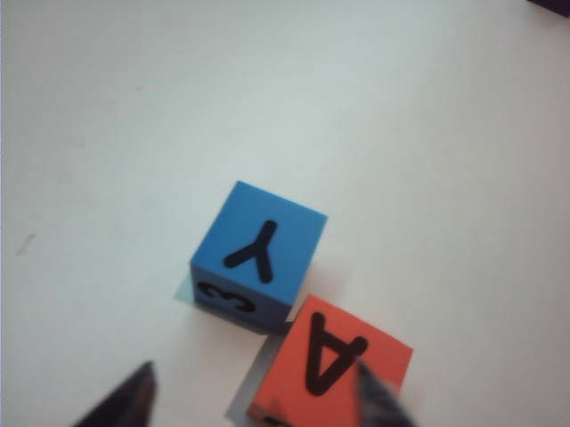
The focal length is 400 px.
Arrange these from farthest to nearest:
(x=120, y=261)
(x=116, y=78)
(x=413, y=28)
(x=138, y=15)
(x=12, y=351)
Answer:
(x=413, y=28) → (x=138, y=15) → (x=116, y=78) → (x=120, y=261) → (x=12, y=351)

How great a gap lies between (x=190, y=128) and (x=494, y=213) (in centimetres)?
22.1

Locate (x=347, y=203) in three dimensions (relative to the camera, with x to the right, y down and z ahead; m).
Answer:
(0.037, -0.008, 0.269)

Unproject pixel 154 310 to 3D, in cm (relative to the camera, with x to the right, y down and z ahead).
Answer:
(-7.3, 5.1, 21.4)

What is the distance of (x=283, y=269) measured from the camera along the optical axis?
183 millimetres

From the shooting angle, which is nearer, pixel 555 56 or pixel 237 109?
pixel 237 109

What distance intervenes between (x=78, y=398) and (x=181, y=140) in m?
0.16

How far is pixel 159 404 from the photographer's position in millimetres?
193

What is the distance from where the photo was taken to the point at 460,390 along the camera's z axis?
0.22m

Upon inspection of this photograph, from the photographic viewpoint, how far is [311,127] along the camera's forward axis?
0.30m

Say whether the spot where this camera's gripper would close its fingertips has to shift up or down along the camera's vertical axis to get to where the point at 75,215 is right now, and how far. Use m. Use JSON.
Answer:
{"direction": "up", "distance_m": 0.037}

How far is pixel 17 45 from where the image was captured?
293 millimetres

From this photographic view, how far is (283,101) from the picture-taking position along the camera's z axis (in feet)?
1.01

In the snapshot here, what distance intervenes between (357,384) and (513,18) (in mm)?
469

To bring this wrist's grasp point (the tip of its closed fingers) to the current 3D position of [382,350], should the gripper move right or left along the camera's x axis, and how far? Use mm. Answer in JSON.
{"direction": "right", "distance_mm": 47}

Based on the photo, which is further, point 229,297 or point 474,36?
point 474,36

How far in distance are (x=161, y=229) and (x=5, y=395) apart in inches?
4.19

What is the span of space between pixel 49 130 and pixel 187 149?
8.7 cm

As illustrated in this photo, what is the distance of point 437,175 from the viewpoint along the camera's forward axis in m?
0.29

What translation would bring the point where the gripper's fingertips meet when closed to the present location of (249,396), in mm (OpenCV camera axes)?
(-12, 52, 106)

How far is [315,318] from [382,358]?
0.104ft

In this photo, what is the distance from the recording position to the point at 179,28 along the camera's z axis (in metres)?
0.33

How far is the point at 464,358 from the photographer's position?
22.8cm

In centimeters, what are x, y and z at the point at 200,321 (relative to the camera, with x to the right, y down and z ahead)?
(-4.9, 5.7, 21.5)

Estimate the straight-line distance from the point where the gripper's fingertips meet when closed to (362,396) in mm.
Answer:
25

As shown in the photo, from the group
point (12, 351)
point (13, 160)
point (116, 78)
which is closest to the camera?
point (12, 351)

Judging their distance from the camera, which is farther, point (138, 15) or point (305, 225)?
point (138, 15)
